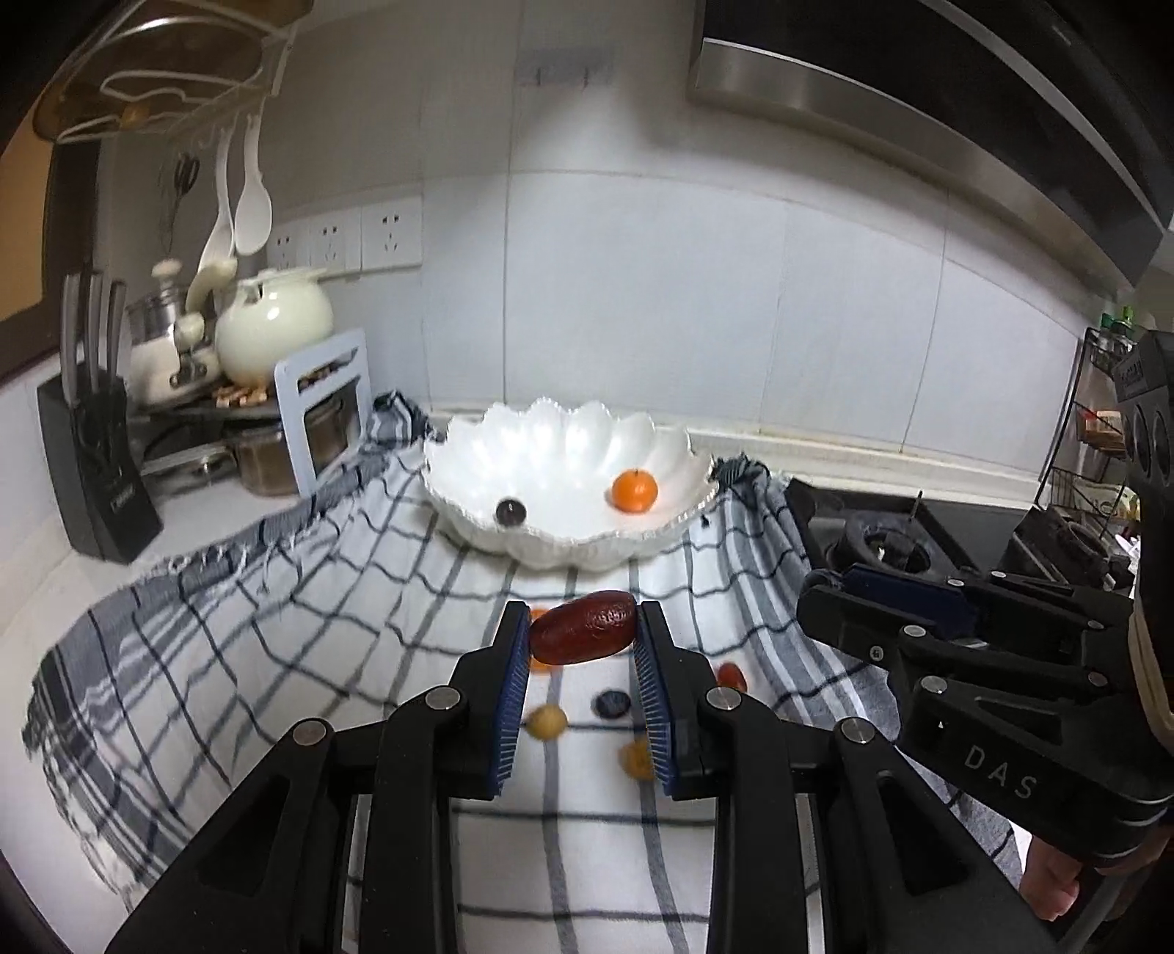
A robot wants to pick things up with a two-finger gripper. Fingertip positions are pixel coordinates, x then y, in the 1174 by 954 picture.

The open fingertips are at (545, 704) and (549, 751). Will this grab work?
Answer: Yes

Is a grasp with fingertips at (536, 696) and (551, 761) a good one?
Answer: Yes

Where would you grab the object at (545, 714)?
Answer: [[545, 702], [552, 753]]

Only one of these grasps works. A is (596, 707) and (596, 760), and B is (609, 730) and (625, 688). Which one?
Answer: B

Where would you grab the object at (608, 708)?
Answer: [[612, 732], [613, 683]]

